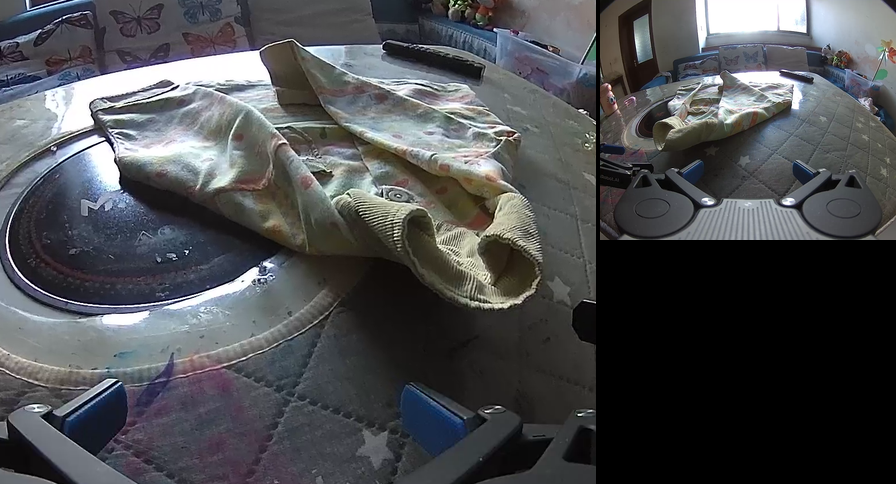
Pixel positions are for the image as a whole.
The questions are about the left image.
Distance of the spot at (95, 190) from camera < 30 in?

yes

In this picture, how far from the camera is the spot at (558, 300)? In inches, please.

~8.7 in

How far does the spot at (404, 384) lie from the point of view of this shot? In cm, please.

~17.8 cm

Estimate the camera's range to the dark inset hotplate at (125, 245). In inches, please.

~9.8 in

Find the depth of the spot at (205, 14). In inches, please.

~61.8 in

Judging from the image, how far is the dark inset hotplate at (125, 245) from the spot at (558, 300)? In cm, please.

~26.7 cm

